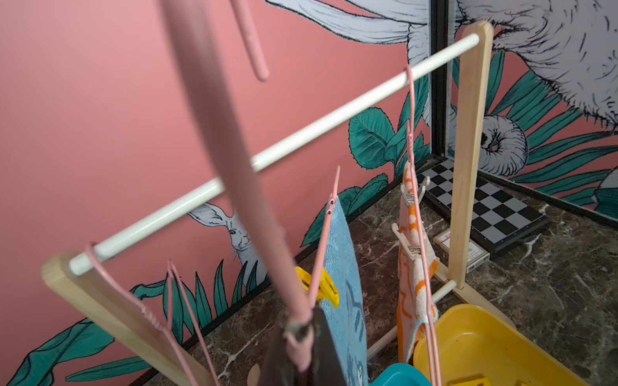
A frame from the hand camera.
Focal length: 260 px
camera range to the spot at pixel (15, 320) (m): 0.437
the spot at pixel (517, 362) camera range (m): 0.449
camera range gap the spot at pixel (179, 117) over the spot at pixel (255, 239) (m): 0.387
the spot at pixel (271, 150) depth (m): 0.225
true distance the spot at pixel (179, 117) to the spot at pixel (414, 148) (m): 0.700
the spot at pixel (414, 148) z distance from camera (m): 0.859
the spot at pixel (234, 378) distance to camera (m): 0.548
the spot at pixel (271, 150) to the spot at pixel (15, 320) straight line (m): 0.565
